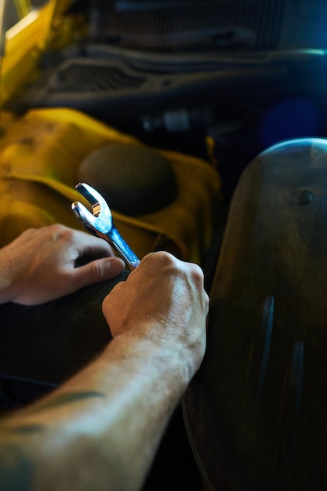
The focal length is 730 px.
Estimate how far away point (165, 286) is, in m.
1.01
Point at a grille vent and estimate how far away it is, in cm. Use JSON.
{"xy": [92, 78], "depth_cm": 177.2}
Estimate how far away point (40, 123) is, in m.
1.67
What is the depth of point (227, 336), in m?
1.06
